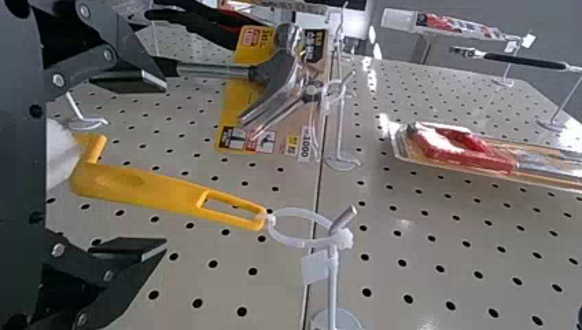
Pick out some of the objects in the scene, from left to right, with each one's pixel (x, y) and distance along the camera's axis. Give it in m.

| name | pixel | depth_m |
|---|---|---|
| metal pegboard hook | [80, 123] | 0.322 |
| yellow plastic brush | [89, 179] | 0.137 |
| black pliers | [221, 28] | 0.383 |
| black handled metal tool | [284, 79] | 0.261 |
| metal pegboard hook | [323, 264] | 0.142 |
| white plastic ring | [336, 239] | 0.132 |
| metal pegboard hook | [341, 160] | 0.321 |
| red packaged hand tool | [439, 143] | 0.288 |
| black handled metal tool | [467, 52] | 0.393 |
| metal pegboard hook | [525, 41] | 0.519 |
| metal pegboard hook | [551, 124] | 0.444 |

